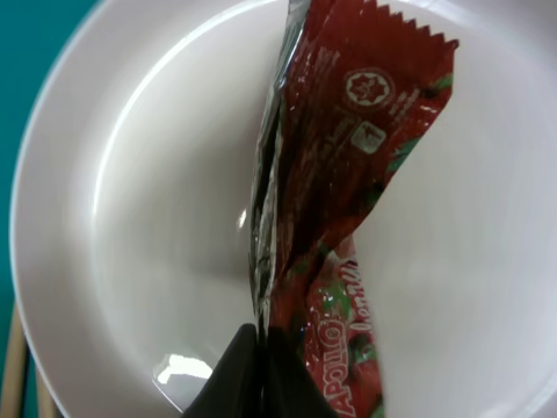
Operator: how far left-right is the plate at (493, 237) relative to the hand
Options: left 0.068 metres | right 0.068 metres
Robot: right 0.068 metres
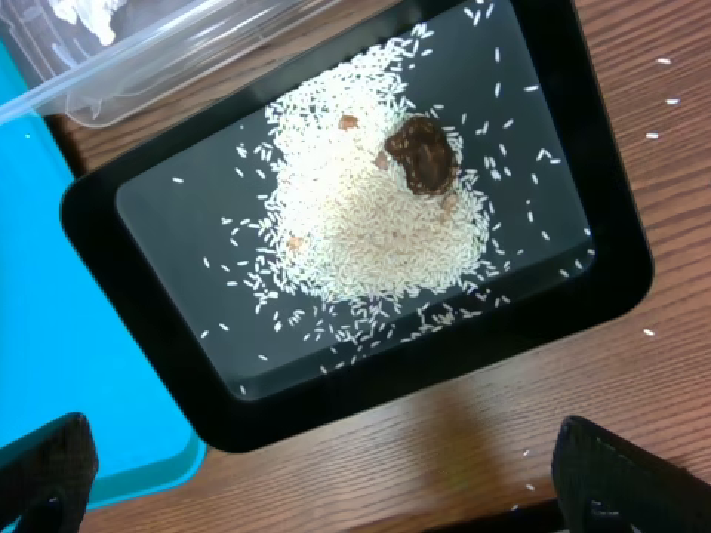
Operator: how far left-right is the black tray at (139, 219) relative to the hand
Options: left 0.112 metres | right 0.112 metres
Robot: left 0.112 metres
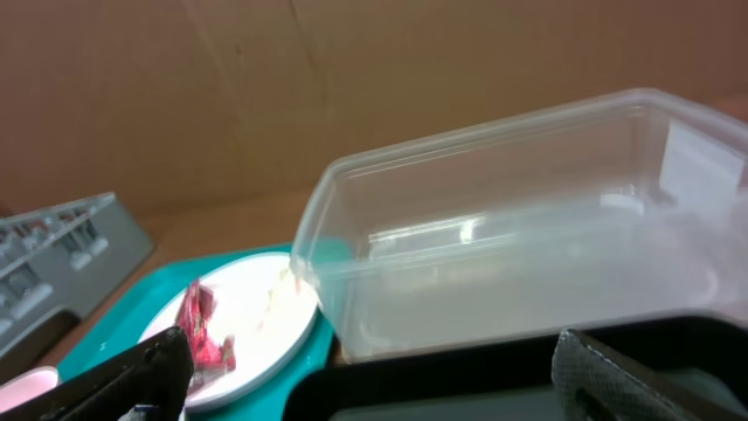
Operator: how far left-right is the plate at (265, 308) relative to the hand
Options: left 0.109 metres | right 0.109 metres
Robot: left 0.109 metres
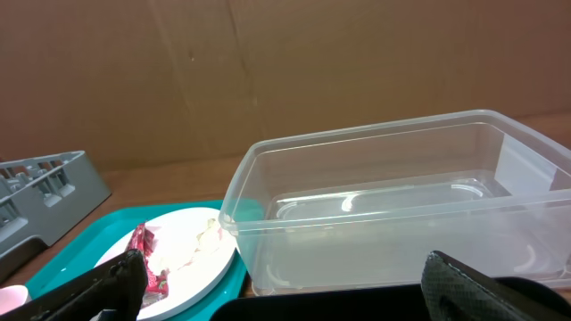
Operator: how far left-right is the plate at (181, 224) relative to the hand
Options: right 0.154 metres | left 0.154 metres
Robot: left 0.154 metres
